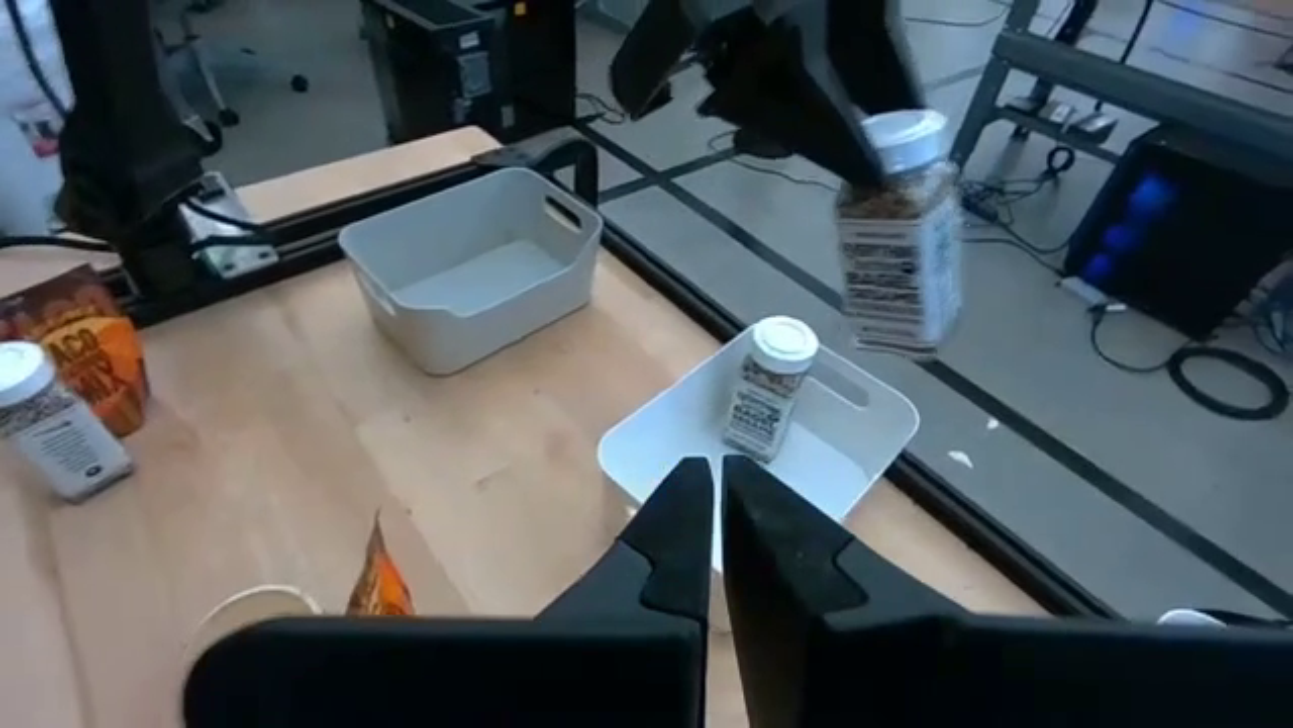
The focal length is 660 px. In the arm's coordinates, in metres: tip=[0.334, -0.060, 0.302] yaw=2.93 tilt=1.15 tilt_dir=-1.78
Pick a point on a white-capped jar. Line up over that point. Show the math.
White-capped jar: pixel (902, 223)
Spot straight below the gripper: below the image
Error right in the image ≈ 0.094 m
Error up in the image ≈ 0.171 m
Image right, in the arm's axes = (cos(yaw), sin(yaw)) = (cos(2.93), sin(2.93)) = (-0.978, 0.210)
Image up, in the arm's axes = (-sin(yaw), cos(yaw)) = (-0.210, -0.978)
Move = error right * image right + error up * image up = 0.094 * (-0.978, 0.210) + 0.171 * (-0.210, -0.978) = (-0.128, -0.147) m
Target = tip + move = (0.334, -0.060) + (-0.128, -0.147) = (0.206, -0.207) m
Length of the move = sqrt((-0.128)^2 + (-0.147)^2) = 0.195 m
Lined up already (within 0.02 m)? 0.195 >= 0.02, so no
